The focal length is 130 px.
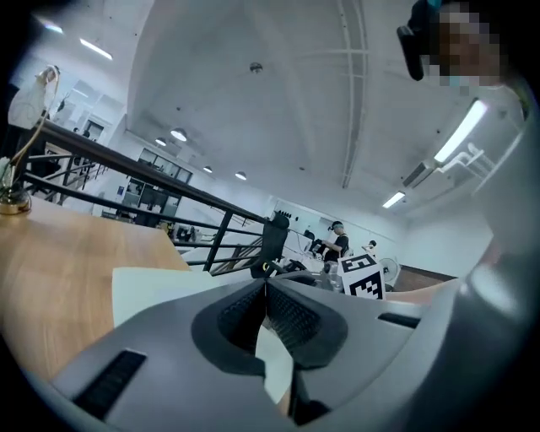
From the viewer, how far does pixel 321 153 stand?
3634 millimetres

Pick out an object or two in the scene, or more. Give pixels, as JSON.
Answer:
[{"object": "green sheet", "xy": [161, 290]}]

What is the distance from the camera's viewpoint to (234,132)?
4.189 m

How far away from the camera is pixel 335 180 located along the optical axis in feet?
15.752

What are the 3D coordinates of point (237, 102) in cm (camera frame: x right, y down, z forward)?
(-81.4, -304.2, 268.7)

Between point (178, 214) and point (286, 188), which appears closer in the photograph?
point (286, 188)

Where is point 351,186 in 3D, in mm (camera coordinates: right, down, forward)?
(3196, -1170, 4334)

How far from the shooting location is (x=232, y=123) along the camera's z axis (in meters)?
3.665

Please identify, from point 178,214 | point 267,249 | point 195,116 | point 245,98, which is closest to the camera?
point 267,249

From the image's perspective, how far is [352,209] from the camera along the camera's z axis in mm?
4469

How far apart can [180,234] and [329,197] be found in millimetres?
8814

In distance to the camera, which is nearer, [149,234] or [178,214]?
[149,234]

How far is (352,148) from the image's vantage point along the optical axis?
8.609 feet

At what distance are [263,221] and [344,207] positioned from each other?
431.8 centimetres

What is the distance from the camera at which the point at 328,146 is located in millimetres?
3149

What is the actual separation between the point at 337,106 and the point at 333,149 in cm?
142.1

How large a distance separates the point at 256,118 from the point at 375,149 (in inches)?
127.08

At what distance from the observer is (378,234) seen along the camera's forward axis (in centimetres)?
390.7
